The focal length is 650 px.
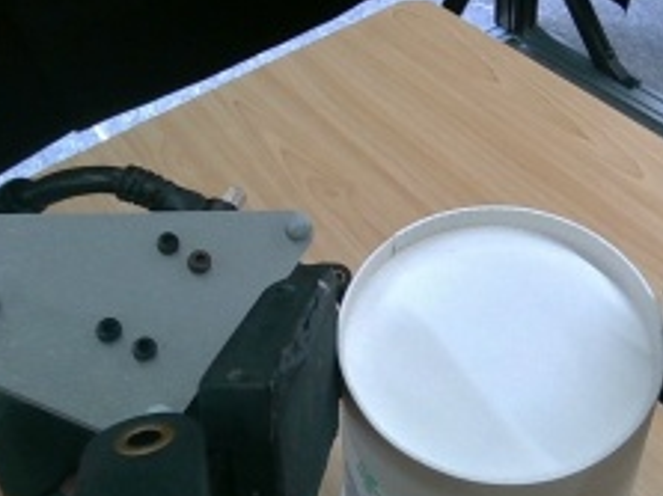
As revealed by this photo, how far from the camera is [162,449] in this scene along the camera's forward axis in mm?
67

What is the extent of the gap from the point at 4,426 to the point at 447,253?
0.111 meters

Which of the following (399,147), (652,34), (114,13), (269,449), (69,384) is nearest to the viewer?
(269,449)

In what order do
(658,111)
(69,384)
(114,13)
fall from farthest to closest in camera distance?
1. (658,111)
2. (114,13)
3. (69,384)

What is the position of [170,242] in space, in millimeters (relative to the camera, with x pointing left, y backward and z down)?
(30, -133, -1)

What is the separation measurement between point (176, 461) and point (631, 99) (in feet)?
5.103

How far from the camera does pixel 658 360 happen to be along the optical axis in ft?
0.286

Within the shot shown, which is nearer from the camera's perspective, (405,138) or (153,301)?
(153,301)

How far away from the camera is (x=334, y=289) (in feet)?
0.335

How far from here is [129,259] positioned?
5.07 inches

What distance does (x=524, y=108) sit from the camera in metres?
0.467

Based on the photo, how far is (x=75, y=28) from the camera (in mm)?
1250

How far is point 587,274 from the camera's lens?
0.105 m

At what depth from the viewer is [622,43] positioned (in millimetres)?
1542

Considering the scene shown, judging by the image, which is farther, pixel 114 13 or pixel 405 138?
pixel 114 13

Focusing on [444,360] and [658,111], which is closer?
[444,360]

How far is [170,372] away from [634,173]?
0.370 m

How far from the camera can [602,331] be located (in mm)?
93

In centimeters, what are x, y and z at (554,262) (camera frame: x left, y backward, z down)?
(-3.9, -10.8, 0.2)

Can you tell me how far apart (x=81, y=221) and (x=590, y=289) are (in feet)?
0.299

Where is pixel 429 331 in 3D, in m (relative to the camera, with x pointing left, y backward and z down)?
(-0.015, -0.097, 0.013)

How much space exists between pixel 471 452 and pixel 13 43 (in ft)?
4.288

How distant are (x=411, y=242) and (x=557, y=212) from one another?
310 mm
